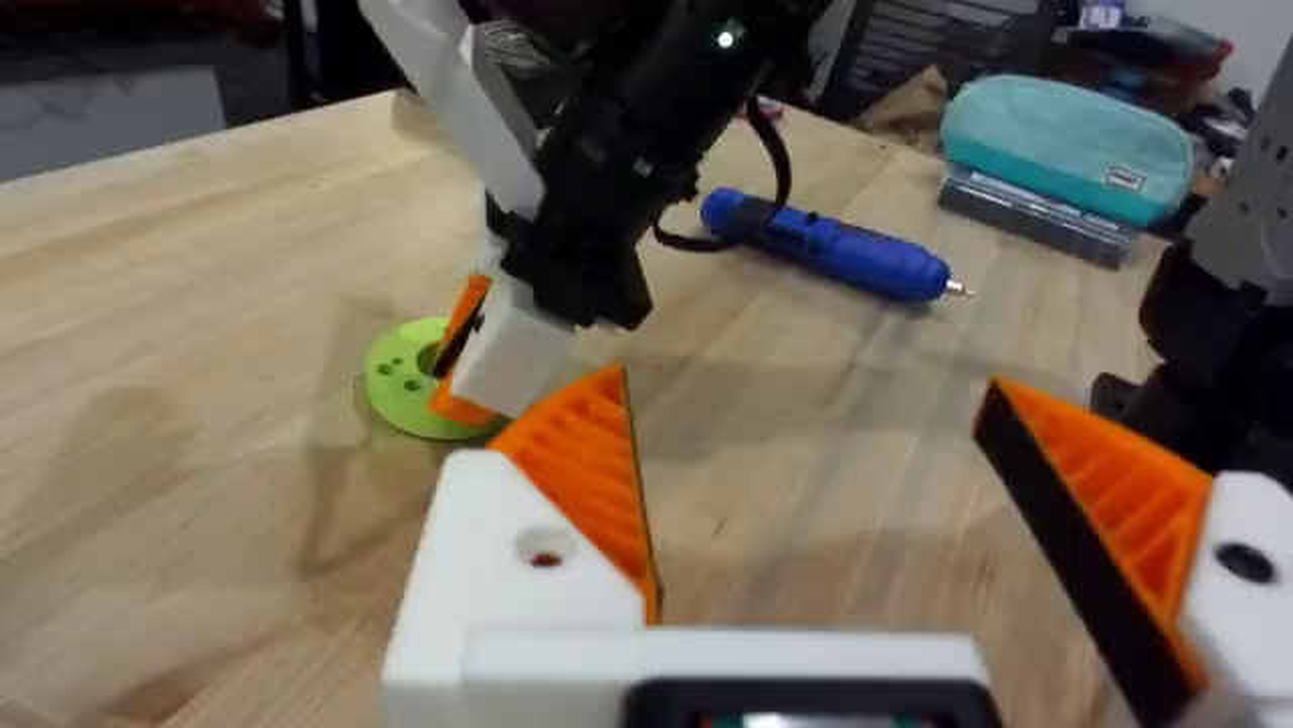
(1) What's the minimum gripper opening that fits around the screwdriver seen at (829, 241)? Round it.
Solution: Somewhere near 4 cm.
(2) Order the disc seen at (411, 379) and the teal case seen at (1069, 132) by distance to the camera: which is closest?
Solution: The closer one is the disc.
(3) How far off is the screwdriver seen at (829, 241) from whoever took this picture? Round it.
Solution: It's 58 cm away.
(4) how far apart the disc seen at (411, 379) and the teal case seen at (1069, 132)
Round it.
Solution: Close to 70 cm.
